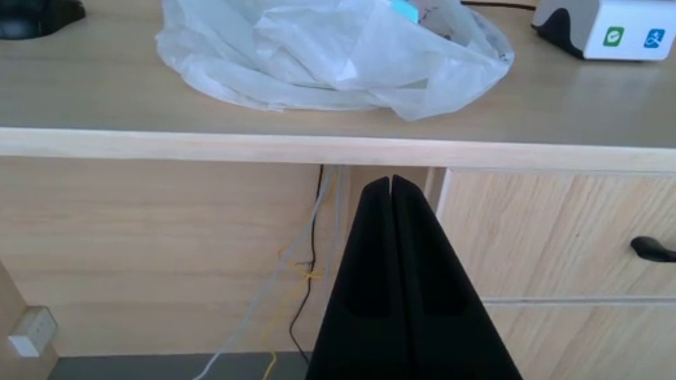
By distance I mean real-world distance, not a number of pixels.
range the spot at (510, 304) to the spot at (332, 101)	24.0 cm.
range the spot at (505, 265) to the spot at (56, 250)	93.2 cm.
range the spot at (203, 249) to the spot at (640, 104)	83.0 cm.
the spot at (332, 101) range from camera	27.2 cm.
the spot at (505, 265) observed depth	34.7 cm.
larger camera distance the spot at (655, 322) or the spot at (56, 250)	The spot at (56, 250).
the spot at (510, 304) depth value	36.4 cm.
